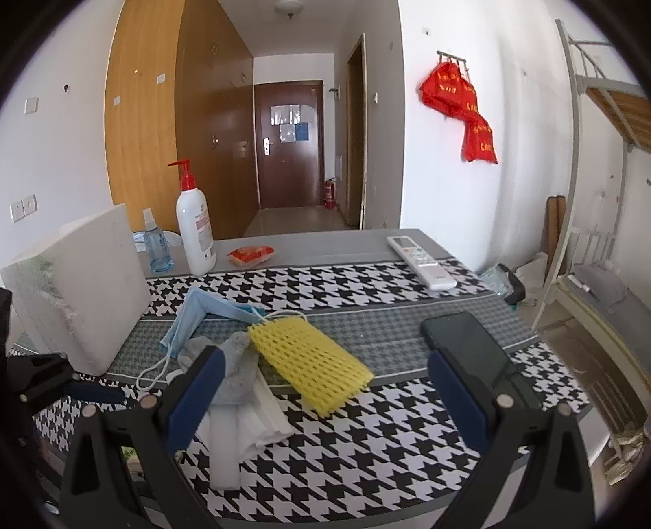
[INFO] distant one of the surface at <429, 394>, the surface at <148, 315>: the surface at <148, 315>
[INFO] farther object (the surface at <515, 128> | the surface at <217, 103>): the surface at <217, 103>
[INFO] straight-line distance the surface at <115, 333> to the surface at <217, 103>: 2.185 metres
